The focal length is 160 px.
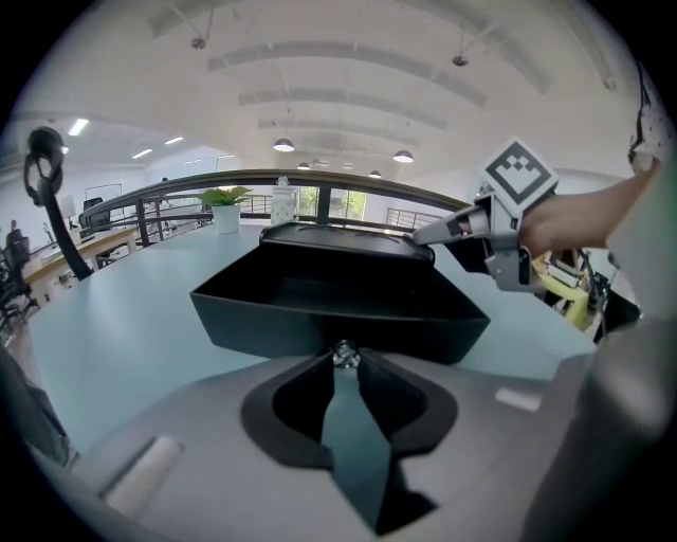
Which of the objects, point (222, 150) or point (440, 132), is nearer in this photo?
point (222, 150)

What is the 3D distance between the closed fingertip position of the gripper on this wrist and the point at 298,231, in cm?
20.4

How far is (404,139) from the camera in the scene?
3979mm

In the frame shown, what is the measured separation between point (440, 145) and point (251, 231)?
5.391 metres

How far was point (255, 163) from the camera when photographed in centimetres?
429.5

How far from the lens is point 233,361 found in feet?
0.355

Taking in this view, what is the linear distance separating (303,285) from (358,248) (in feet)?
0.304

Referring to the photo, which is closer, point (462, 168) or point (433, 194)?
point (433, 194)

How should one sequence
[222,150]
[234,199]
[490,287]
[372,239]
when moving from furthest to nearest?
[222,150] → [234,199] → [490,287] → [372,239]

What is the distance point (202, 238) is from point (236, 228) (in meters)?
0.129

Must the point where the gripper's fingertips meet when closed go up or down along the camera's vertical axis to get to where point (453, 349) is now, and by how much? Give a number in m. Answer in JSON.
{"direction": "down", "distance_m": 0.025}

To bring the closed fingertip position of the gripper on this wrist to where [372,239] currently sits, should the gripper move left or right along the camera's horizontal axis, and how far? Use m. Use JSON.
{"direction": "right", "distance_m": 0.041}

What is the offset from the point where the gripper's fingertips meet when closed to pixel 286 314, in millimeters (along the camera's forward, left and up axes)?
(2, 50, 19)

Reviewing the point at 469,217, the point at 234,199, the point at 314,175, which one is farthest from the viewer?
the point at 314,175

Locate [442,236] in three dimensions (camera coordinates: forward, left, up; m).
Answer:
(0.179, -0.124, 0.041)

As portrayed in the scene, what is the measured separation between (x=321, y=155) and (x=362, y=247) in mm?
6346

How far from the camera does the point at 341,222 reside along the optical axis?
83.2 cm

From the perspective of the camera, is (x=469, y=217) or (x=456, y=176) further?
(x=456, y=176)

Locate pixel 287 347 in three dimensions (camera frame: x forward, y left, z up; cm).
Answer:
(12.3, 4.8, -6.7)

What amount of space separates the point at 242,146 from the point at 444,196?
5.255m

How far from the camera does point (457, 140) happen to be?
285.6cm

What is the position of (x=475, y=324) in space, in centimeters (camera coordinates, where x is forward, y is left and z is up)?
(11.8, -12.2, -5.1)

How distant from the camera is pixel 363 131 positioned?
3999mm

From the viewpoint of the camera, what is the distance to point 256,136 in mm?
3685

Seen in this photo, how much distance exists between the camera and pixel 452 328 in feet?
0.386

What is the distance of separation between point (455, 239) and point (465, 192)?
176.06 inches

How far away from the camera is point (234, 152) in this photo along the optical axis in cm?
321.2
